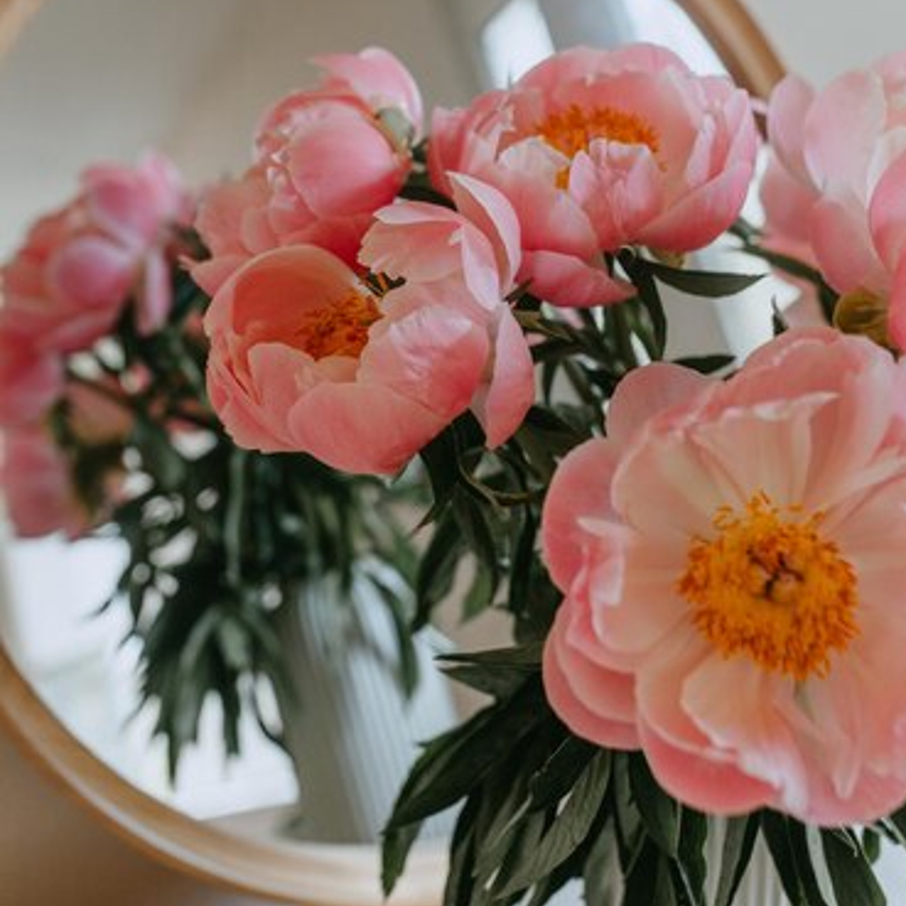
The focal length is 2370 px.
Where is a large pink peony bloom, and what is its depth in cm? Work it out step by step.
Location: (779, 578)
Edges: (710, 809), (848, 337)
Size in the image = √((848 − 710)² + (809 − 337)²) = 492 px
Real size ≈ 14.6 cm
Distance from the camera = focal length × real size ÷ size in the image = 2370 × 14.6 ÷ 492 = 70.3 cm
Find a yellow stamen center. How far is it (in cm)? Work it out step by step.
Location: (772, 590)
Edges: (715, 526), (840, 651)
Size in the image = √((840 − 715)² + (651 − 526)²) = 177 px
Real size ≈ 5.3 cm
Distance from the camera = focal length × real size ÷ size in the image = 2370 × 5.3 ÷ 177 = 71.0 cm
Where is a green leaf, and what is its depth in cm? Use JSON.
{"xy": [457, 894], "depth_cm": 81.9}
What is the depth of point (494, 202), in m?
0.765
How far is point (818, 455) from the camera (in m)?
0.713
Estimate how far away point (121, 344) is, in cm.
102.3
